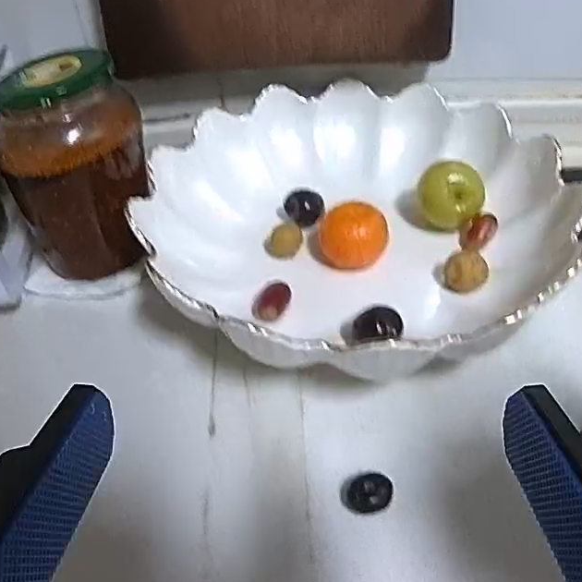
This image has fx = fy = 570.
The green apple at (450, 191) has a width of 0.047 m.
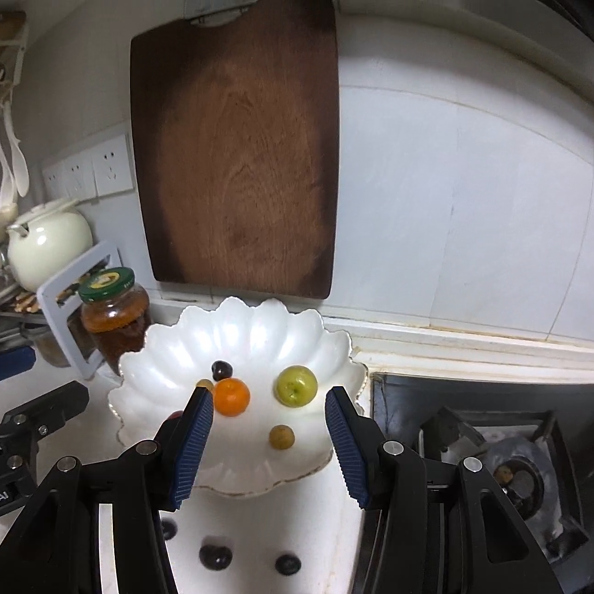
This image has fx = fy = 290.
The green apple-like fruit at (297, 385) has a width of 0.047 m.
